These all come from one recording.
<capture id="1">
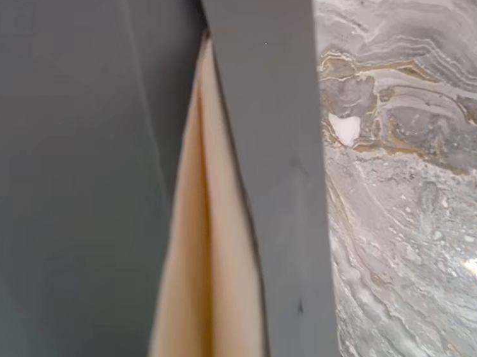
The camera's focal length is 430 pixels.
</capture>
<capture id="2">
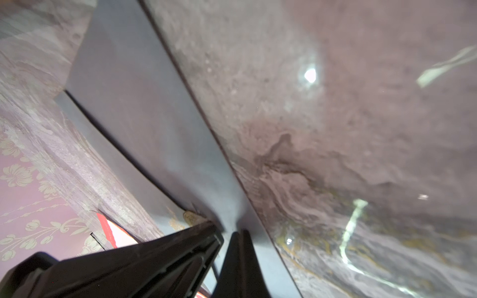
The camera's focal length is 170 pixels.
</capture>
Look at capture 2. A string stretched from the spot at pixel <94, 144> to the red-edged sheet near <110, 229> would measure 218 millimeters.
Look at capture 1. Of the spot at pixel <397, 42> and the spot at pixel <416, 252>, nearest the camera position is the spot at pixel <397, 42>.
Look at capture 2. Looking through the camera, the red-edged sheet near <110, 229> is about 279 millimeters away.
